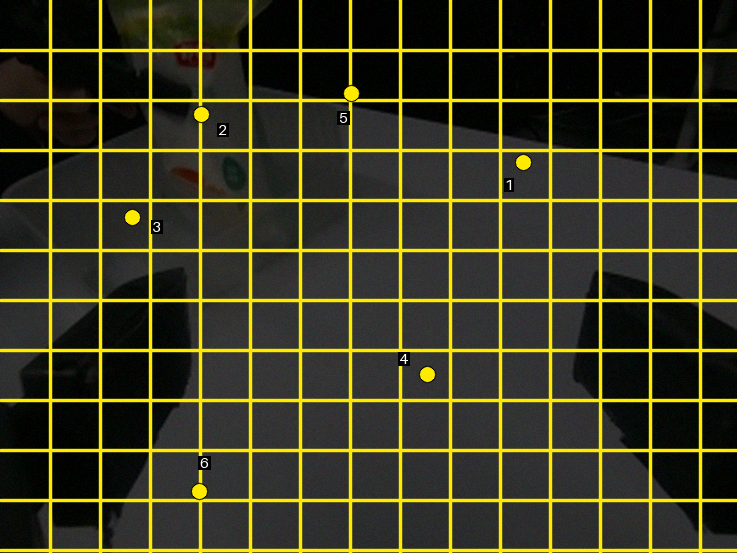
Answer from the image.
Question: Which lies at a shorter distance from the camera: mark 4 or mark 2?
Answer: In the depth comparison of mark 4 and mark 2, the closer one is mark 4.

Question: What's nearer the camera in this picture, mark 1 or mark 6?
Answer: Comparing mark 1 and mark 6, the smaller distance from the camera belongs to mark 6.

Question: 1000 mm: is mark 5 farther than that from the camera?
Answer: Yes

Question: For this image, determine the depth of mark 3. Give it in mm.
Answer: In camera coordinates, mark 3 has a depth of 362 mm.

